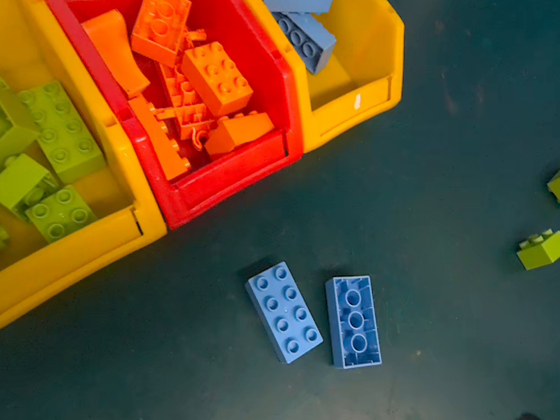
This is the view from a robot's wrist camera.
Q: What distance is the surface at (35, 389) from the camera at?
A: 24.8cm
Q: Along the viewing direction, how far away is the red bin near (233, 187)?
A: 28.0cm
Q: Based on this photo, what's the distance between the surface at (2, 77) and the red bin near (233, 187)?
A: 18.2cm
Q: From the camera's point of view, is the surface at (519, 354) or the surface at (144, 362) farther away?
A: the surface at (519, 354)
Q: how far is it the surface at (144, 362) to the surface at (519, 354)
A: 32.1cm
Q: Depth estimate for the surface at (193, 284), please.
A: 28.8cm
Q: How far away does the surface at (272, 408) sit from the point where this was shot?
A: 27.4cm
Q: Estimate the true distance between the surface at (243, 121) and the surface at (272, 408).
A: 19.6cm
